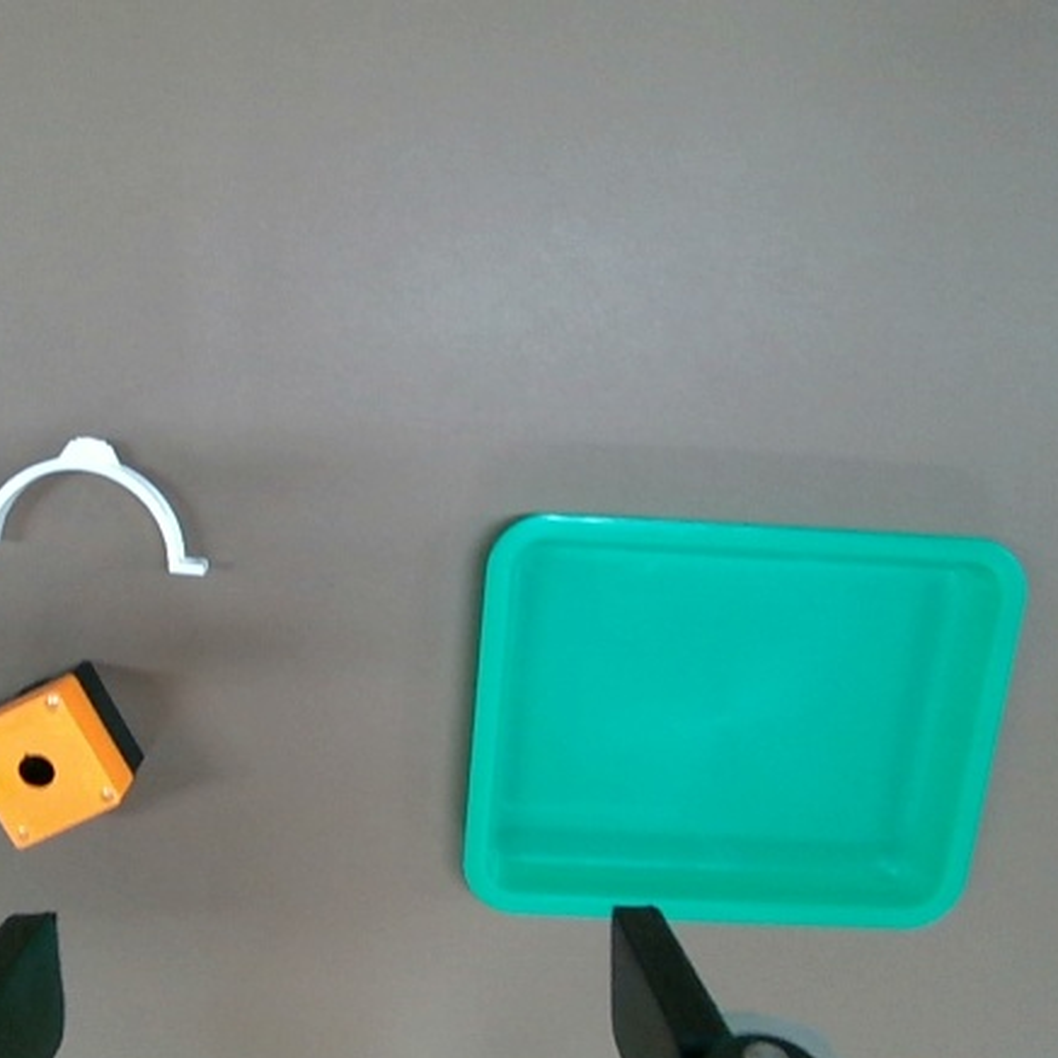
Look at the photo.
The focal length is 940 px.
<question>The green tray less wide than 14 cm? (Y/N)</question>
<answer>N.</answer>
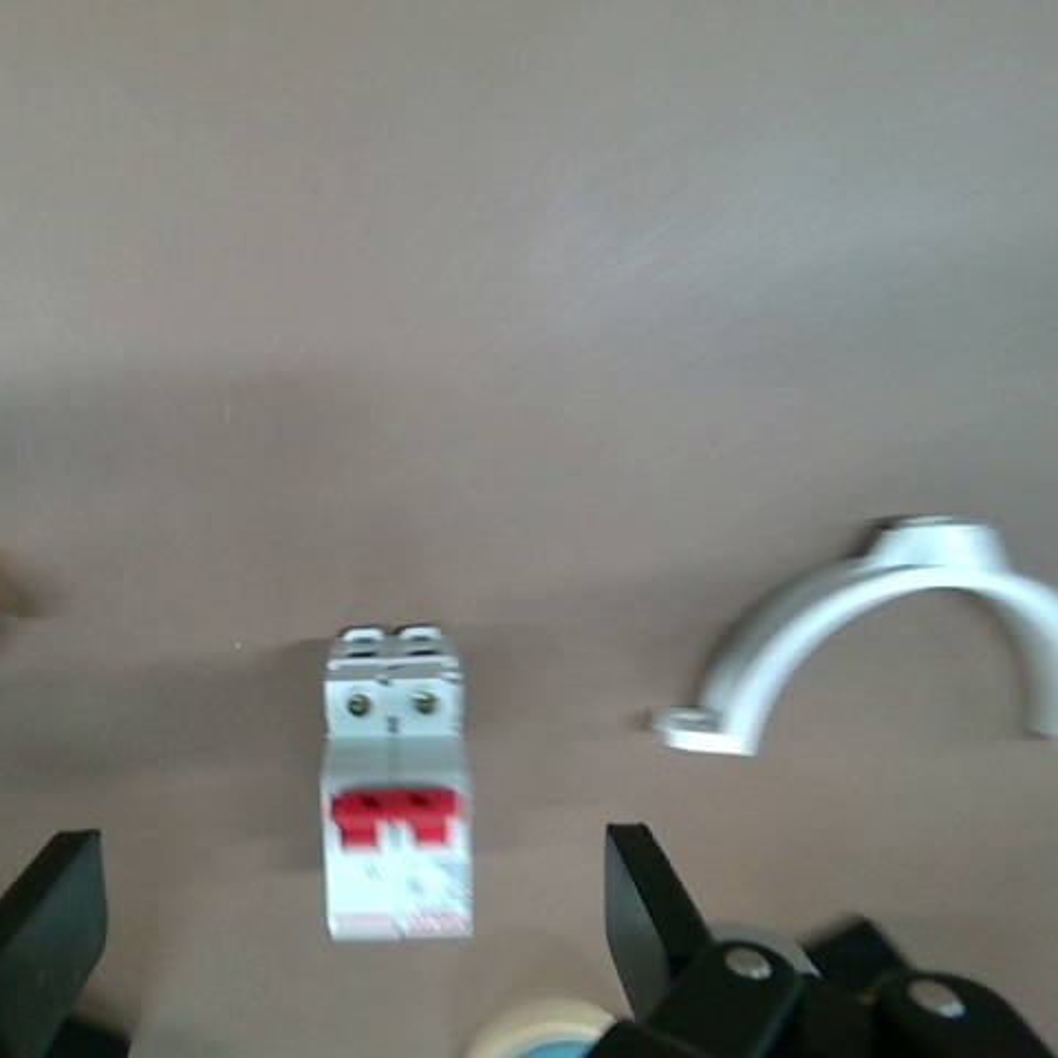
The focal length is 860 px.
<question>The breaker less wide than 2 cm? (Y/N)</question>
<answer>N.</answer>
